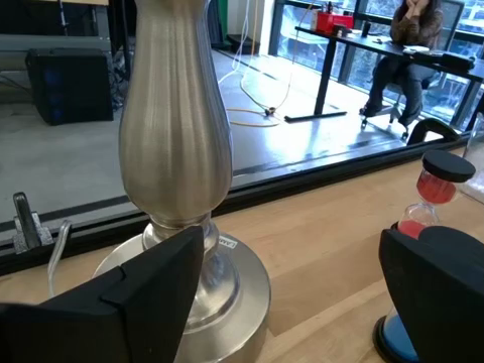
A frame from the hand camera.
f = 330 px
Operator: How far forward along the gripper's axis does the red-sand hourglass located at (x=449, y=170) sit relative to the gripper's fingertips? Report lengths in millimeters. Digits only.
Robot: 179
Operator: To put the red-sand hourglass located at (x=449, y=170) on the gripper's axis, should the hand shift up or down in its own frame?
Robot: down
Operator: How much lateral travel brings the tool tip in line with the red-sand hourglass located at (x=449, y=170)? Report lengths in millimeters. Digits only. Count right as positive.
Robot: 157
